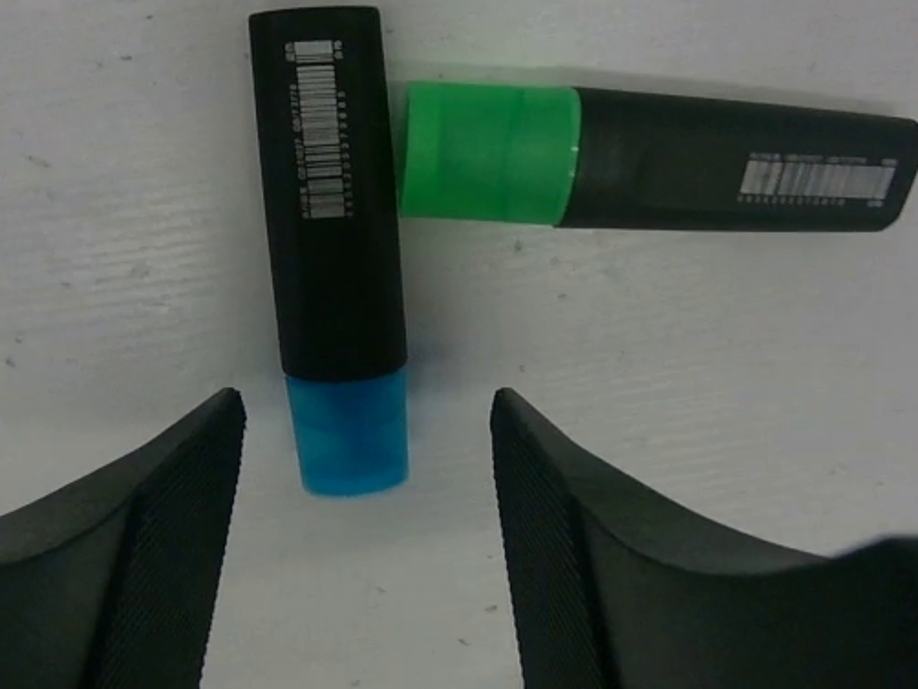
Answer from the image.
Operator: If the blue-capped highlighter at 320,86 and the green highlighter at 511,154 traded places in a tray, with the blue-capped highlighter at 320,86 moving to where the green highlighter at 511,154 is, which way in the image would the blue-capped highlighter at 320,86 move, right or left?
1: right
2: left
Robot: 1
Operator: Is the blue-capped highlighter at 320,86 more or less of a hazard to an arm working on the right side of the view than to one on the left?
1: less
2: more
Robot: 1
